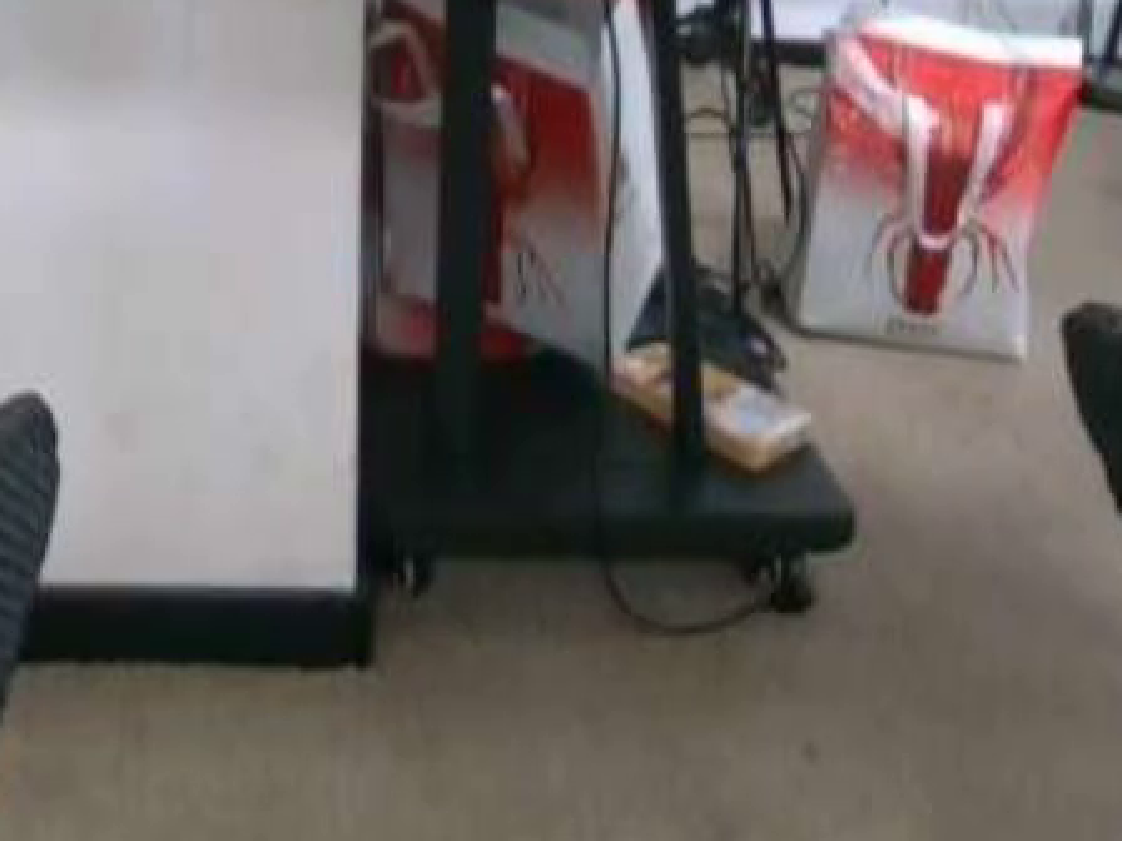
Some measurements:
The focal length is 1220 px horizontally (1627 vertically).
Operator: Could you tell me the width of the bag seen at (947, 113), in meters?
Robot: Roughly 0.27 metres.
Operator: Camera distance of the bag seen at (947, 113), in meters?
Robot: Roughly 1.45 metres.
